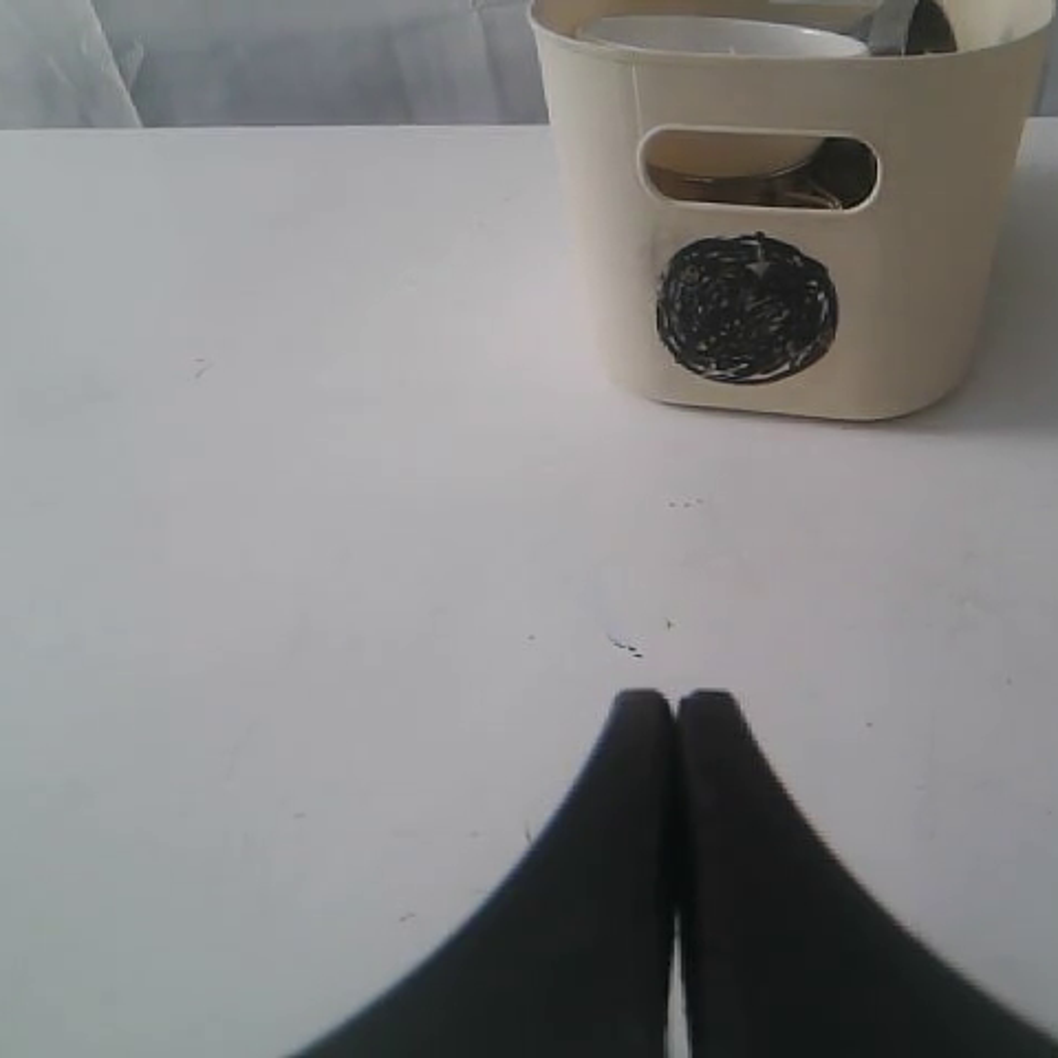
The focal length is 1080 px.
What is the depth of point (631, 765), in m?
0.096
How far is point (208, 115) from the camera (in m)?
0.774
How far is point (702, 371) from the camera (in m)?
0.415
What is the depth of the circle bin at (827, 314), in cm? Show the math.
True span ≈ 15.0 cm
Opposite edges: (569, 210), (1001, 210)
Apparent span = 1001 - 569 = 432 px
Depth = focal length × true span / apparent span = 1080 × 15.0 / 432 = 37.5 cm
